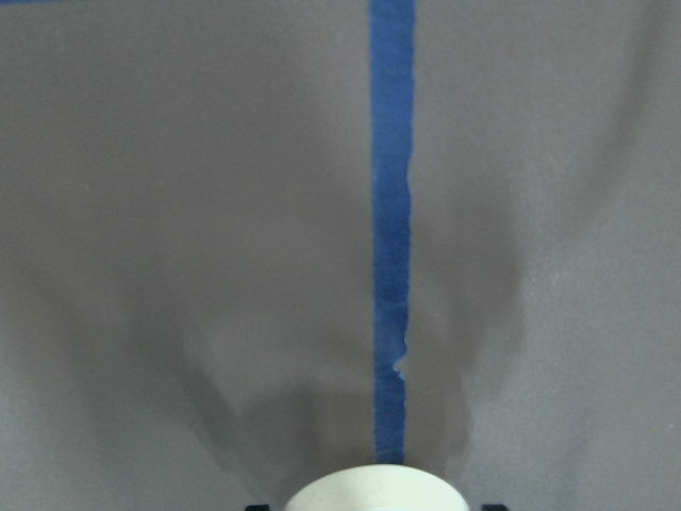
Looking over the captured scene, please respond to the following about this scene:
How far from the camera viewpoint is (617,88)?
11.5cm

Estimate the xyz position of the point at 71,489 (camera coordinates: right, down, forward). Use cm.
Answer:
(-9.7, 8.4, 17.8)

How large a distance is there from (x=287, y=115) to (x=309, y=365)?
0.075 metres

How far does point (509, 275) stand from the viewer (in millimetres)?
138

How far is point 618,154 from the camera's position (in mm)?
122

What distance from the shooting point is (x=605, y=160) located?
123mm

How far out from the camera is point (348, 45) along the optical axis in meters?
0.112

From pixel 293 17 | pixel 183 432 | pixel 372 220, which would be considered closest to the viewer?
pixel 293 17

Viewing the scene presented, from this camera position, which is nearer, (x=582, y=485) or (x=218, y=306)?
(x=218, y=306)

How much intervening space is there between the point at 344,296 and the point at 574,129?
0.073 m

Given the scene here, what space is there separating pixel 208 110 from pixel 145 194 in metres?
0.029

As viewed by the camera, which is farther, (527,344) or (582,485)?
(582,485)

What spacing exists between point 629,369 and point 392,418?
75 mm

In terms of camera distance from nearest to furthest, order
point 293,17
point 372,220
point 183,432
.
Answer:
point 293,17
point 372,220
point 183,432

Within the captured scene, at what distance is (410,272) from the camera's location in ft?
0.453

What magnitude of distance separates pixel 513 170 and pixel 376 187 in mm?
35

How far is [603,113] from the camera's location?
118 mm

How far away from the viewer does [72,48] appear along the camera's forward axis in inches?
4.46

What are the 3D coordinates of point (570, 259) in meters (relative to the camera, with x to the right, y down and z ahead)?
(0.063, 0.000, 0.135)

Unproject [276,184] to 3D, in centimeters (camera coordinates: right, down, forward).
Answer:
(-1.7, -1.9, 12.8)

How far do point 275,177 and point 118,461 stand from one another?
11.8 centimetres

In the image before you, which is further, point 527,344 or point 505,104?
point 527,344

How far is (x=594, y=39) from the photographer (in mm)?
111
